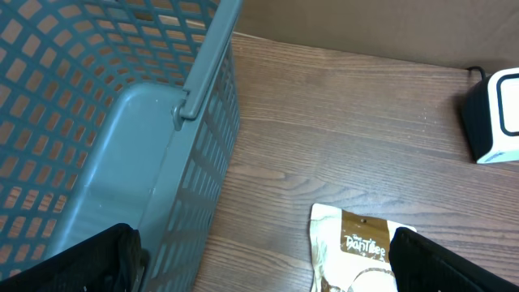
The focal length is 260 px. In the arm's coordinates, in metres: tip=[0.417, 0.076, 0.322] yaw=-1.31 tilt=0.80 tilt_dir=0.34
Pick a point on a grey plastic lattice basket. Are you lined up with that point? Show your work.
Grey plastic lattice basket: pixel (97, 122)
Spot straight below the gripper: (275, 240)
Gap right in the picture ≈ -0.289 m
Gap up in the picture ≈ 0.178 m
Picture right, in the arm's axes = (cos(yaw), sin(yaw)) = (cos(-1.31), sin(-1.31)) = (0.258, -0.966)
Picture up, in the arm's axes = (-sin(yaw), cos(yaw)) = (0.966, 0.258)
Move = gap right * picture right + gap up * picture up = -0.289 * (0.258, -0.966) + 0.178 * (0.966, 0.258) = (0.097, 0.325) m
Goal = tip + move = (0.417, 0.076) + (0.097, 0.325) = (0.514, 0.401) m
Length of the move = sqrt(0.097^2 + 0.325^2) = 0.339 m
Lined up (within 0.02 m)? 0.339 >= 0.02, so no
